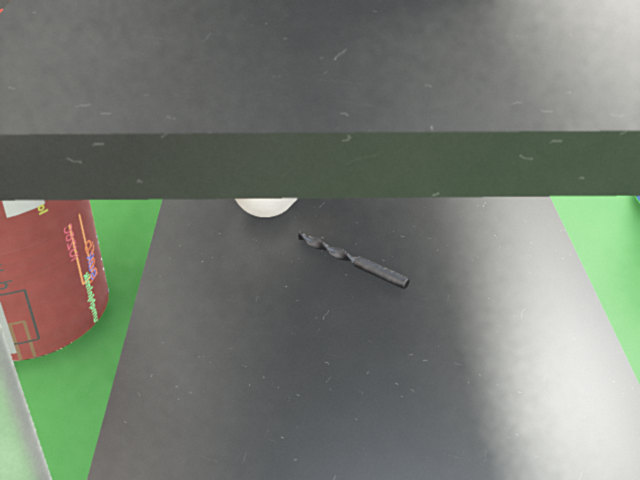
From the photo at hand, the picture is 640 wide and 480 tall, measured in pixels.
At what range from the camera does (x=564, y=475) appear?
0.804 feet

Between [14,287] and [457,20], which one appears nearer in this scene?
[457,20]

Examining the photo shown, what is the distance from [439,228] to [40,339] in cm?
17.9

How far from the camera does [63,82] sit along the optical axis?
5.78 inches

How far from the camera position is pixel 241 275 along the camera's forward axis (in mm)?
326

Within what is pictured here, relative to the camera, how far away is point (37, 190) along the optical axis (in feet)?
0.449

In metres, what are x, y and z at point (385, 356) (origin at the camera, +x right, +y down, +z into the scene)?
(0.025, 0.044, 0.288)

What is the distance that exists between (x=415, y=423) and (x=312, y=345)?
2.04 inches

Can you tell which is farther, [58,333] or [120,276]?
[120,276]

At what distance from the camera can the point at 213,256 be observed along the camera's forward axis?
33.7 cm

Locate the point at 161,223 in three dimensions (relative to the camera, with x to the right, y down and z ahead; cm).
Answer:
(-7.4, -0.8, 35.7)

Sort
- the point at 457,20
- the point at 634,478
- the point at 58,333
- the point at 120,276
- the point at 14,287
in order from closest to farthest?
the point at 457,20, the point at 634,478, the point at 14,287, the point at 58,333, the point at 120,276

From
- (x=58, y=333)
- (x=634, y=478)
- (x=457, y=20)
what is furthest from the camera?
(x=58, y=333)

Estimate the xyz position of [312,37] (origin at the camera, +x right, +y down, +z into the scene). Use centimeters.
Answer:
(-0.2, -4.4, 16.6)

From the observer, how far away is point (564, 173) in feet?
0.449

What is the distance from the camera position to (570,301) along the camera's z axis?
0.313 metres

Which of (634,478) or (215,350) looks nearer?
(634,478)

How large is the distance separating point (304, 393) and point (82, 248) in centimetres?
10.2

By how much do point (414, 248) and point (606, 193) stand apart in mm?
203

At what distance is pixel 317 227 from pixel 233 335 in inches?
3.12

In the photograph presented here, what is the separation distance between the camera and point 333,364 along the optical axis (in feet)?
0.933

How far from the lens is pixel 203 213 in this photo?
0.364 metres

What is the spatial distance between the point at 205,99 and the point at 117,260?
0.230 meters
